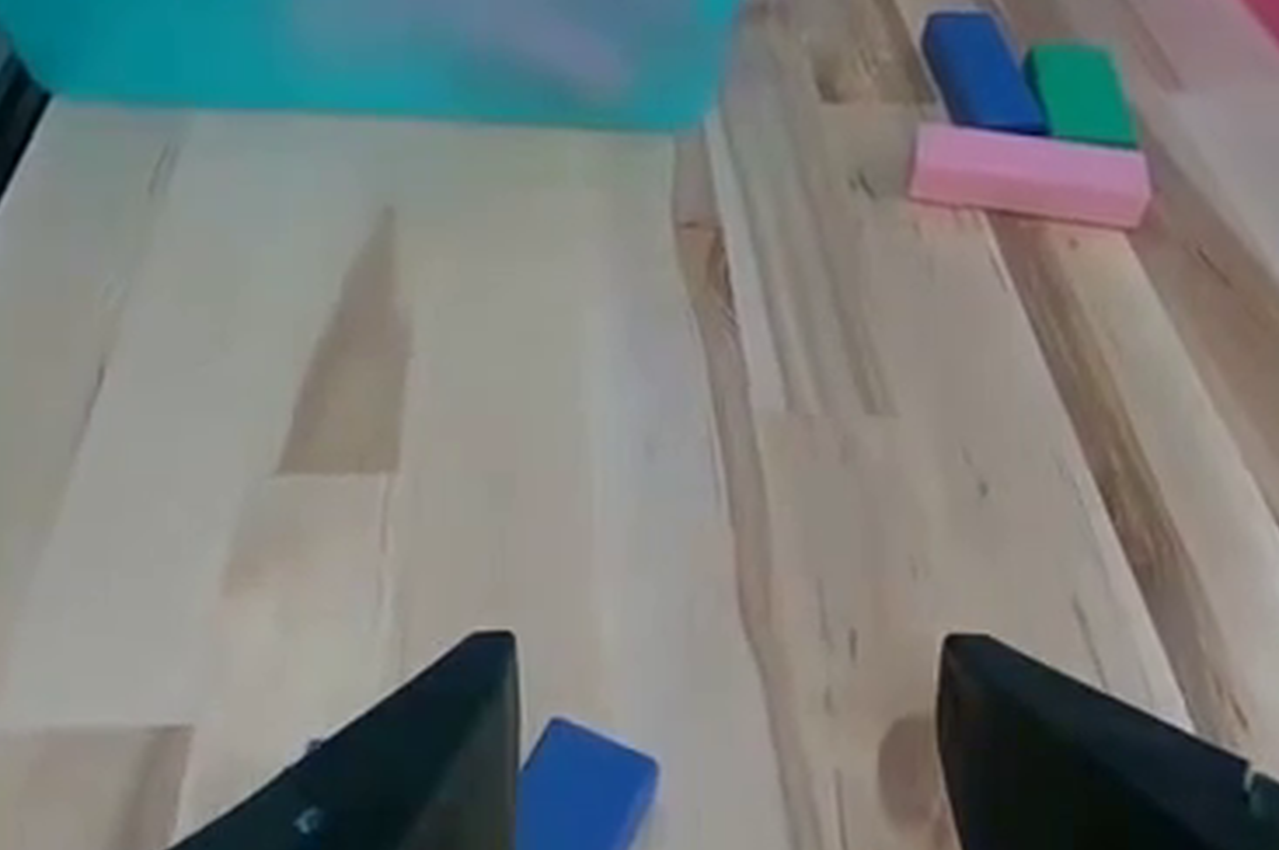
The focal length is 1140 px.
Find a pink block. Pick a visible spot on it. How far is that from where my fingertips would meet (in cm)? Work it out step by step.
Where the fingertips would meet: pixel (761, 679), depth ≈ 10.9 cm
Pink block: pixel (1012, 172), depth ≈ 36.2 cm
Forward = object depth − fingertip depth = 36.2 − 10.9 = 25.3 cm
Right of the fingertips ≈ 10.5 cm
Down from the fingertips ≈ -11.9 cm
Distance = √(forward² + right² + down²) = √(25.3² + 10.5² + (-11.9)²) = 29.9 cm
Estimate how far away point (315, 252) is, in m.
0.344
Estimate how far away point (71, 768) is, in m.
0.235
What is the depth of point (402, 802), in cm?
7.1
